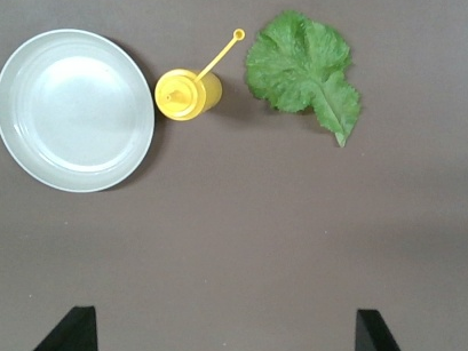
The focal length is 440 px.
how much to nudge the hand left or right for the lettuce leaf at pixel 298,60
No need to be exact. Seen from the wrist camera, the lettuce leaf at pixel 298,60 is offset from the fingertips by 0.06 meters to the right.
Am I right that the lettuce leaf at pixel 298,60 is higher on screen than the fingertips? Yes.
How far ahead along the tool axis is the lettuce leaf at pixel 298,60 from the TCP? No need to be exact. Only counting the approach direction, the lettuce leaf at pixel 298,60 is forward of the fingertip plane by 0.37 meters.
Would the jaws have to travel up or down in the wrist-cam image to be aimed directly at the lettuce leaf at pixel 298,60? To aim directly at the lettuce leaf at pixel 298,60, the end effector must shift, in its own camera frame, up.
